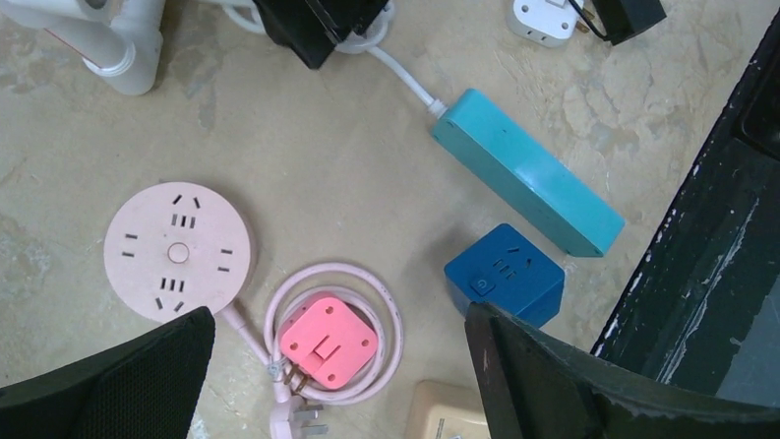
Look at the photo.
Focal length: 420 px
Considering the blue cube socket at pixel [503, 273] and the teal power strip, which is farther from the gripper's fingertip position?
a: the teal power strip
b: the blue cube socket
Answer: a
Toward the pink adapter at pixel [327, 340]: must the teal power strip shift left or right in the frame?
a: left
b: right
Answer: a
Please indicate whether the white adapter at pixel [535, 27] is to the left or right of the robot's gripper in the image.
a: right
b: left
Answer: a
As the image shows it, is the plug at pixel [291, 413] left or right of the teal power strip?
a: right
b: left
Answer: b
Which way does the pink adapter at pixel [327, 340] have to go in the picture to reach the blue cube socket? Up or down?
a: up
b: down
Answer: a
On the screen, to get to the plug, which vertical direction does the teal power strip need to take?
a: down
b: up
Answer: a
